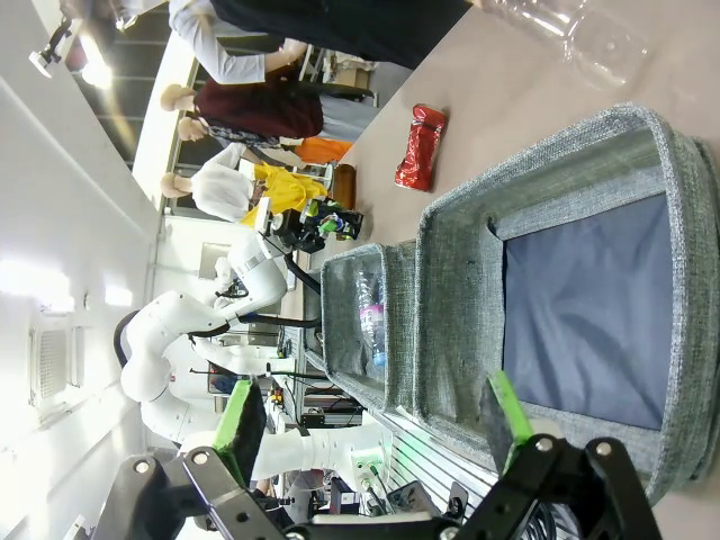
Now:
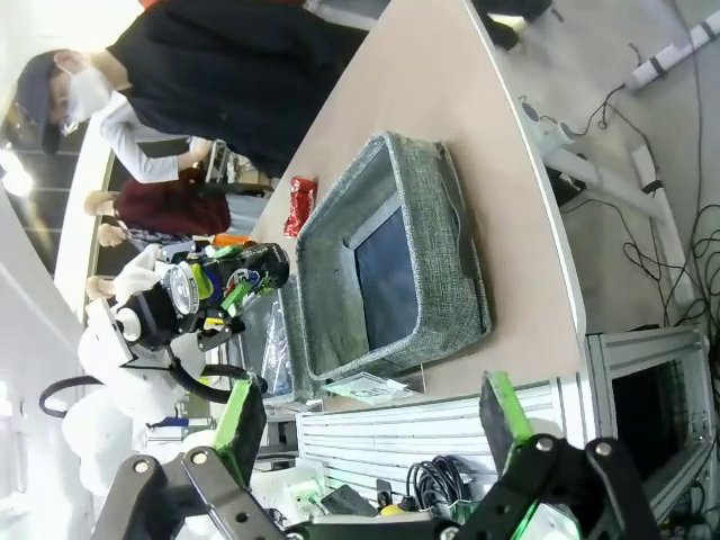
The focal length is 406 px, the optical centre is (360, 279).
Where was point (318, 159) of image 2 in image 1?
[451, 81]
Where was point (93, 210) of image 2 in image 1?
[172, 105]
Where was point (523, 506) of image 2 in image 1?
on the gripper
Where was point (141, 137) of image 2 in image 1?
[222, 32]
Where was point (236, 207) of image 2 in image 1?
[330, 111]
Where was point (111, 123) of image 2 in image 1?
[186, 16]
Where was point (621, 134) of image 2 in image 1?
out of view
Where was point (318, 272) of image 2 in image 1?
[447, 263]
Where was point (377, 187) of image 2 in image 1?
[571, 169]
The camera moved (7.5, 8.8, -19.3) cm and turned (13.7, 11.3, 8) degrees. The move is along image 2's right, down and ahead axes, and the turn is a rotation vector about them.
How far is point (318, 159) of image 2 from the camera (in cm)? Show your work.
In image 1: (451, 81)
Lens distortion: too large to triangulate
Depth by eye ≈ 79.3 cm
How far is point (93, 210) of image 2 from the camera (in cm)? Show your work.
In image 1: (172, 105)
Lens distortion: too large to triangulate
Depth by eye ≈ 218.6 cm
